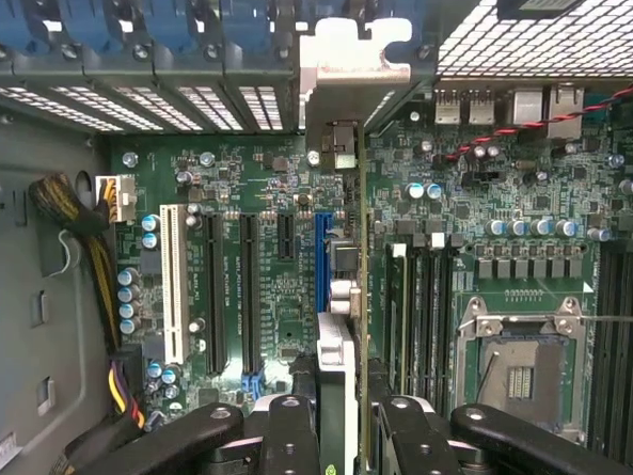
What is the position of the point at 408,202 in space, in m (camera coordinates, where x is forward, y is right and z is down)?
(0.235, 0.051, -0.020)

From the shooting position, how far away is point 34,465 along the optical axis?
0.557ft

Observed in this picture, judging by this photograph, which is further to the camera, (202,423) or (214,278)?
(214,278)

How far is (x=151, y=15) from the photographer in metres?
0.106

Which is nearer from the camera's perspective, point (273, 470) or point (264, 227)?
point (273, 470)

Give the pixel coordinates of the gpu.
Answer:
(353,62)

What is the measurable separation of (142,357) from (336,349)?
0.488 ft

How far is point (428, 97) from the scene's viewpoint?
0.206m

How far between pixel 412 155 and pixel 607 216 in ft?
0.391

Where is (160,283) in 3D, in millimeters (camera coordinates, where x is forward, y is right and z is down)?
(233, -87, 26)

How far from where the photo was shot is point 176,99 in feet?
0.499

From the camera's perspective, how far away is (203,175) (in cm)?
23.0

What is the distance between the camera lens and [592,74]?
0.632 ft

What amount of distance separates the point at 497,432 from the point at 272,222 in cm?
16.4

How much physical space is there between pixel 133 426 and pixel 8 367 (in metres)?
0.060

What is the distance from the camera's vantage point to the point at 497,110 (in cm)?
22.2

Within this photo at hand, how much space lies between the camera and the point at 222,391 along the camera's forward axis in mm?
240

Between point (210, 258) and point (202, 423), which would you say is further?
point (210, 258)

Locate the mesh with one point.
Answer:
(569, 35)
